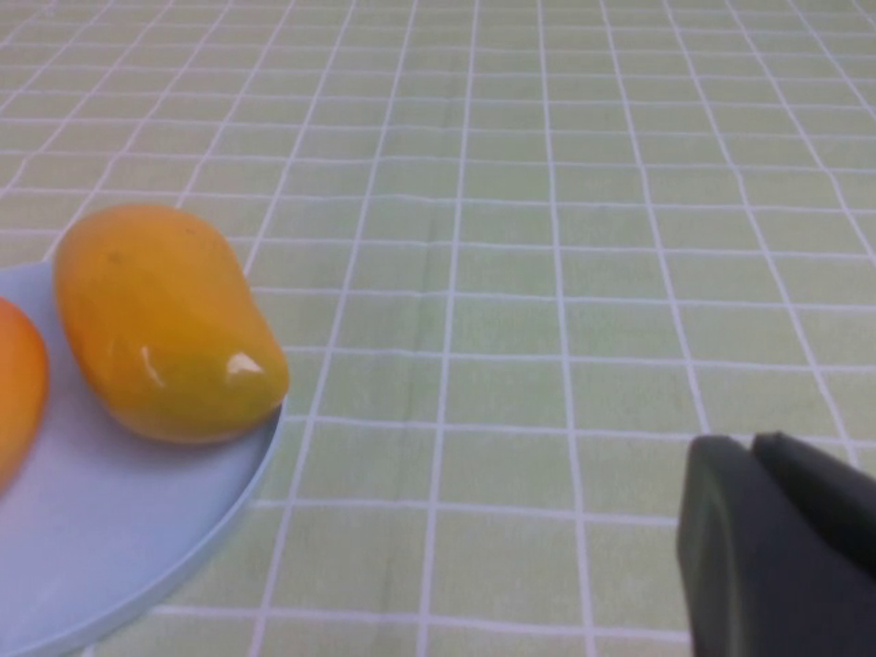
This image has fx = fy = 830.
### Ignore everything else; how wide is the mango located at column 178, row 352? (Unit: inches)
2.5 inches

